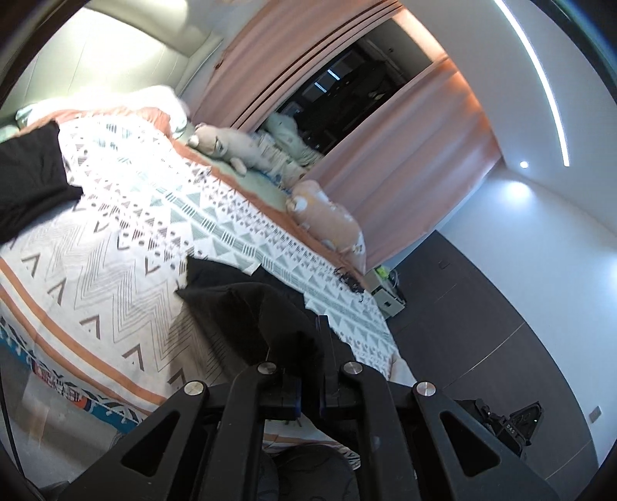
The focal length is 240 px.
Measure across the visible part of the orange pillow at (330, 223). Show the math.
Physical size ≈ 62.4 cm
Edges: (292, 188), (365, 256)
Size in the image = √((365 − 292)² + (256 − 188)²) = 100 px
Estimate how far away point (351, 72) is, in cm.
167.6
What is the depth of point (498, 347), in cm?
118.2
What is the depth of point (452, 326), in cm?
154.6
